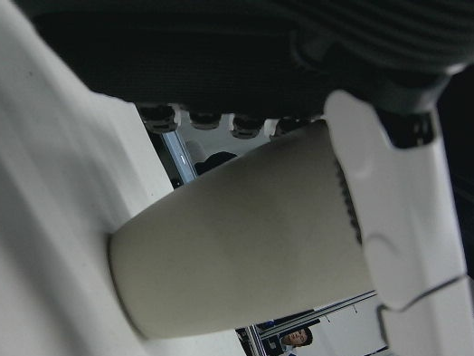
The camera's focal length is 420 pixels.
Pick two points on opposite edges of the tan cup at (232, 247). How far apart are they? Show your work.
Real size: about 5.9 cm
Opposite edges: (211, 171), (254, 322)
Size in the image = sqrt((254 - 211)^2 + (322 - 171)^2) = 157 px
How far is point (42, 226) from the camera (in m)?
0.131
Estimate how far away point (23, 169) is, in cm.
13.4
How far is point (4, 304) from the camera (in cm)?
9.6
